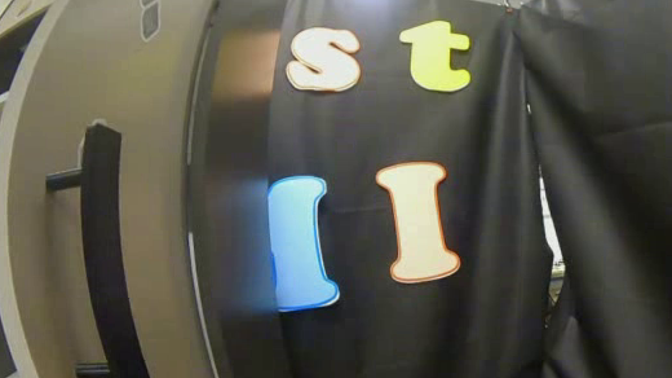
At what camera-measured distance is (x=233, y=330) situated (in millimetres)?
406

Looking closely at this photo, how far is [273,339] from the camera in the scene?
58.9 cm

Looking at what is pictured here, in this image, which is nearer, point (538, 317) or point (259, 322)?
point (259, 322)

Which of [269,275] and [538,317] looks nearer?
[269,275]

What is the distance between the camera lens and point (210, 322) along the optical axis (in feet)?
1.195

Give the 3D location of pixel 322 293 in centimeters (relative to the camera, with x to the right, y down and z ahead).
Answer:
(-3.5, 24.0, 84.3)

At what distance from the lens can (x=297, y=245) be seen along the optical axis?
33.88 inches

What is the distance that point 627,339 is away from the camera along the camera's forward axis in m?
0.570

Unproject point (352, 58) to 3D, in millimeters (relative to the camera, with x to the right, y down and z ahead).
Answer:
(15, -384, 1045)

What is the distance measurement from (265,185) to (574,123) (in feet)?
2.159

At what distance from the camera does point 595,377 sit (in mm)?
673

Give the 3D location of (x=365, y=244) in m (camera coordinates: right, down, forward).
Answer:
(0.066, 0.140, 0.929)

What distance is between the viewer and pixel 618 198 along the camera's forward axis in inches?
25.53

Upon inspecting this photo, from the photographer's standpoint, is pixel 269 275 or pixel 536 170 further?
pixel 536 170

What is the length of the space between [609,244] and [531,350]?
0.419m

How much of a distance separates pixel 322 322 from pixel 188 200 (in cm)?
59.8

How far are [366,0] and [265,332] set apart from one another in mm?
1025

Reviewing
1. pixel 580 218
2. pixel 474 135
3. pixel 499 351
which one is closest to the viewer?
pixel 580 218

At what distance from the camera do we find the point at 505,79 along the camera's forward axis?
106.6 cm

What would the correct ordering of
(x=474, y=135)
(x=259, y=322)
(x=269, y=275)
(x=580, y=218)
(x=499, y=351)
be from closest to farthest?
(x=259, y=322)
(x=269, y=275)
(x=580, y=218)
(x=499, y=351)
(x=474, y=135)

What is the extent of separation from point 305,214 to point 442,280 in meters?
0.373

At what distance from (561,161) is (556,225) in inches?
7.15

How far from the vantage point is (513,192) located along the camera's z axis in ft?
3.216
